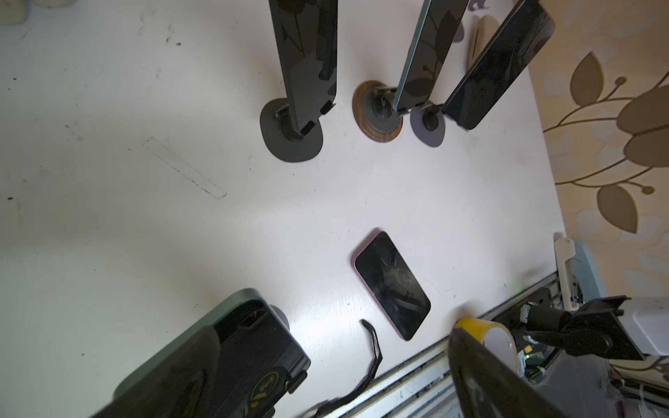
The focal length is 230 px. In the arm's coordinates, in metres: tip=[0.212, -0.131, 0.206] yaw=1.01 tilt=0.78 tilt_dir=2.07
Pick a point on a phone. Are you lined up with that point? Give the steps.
Phone: pixel (377, 262)
Spot straight below the gripper: (258, 287)
Offset right in the picture ≈ 0.156 m
Offset up in the picture ≈ 0.025 m
Picture right, in the arm's axes = (cos(yaw), sin(yaw)) = (cos(1.01), sin(1.01)) = (0.532, 0.847)
Picture up, in the arm's axes = (-sin(yaw), cos(yaw)) = (-0.847, 0.532)
Move = offset right × picture right + offset up × picture up = 0.156 × (0.532, 0.847) + 0.025 × (-0.847, 0.532) = (0.062, 0.145) m
New position = tip + move = (0.212, -0.131) + (0.062, 0.145) = (0.274, 0.014) m
Distance to move = √(0.062² + 0.145²) = 0.158 m
Lined up (within 0.02 m)? 0.158 ≥ 0.02, so no
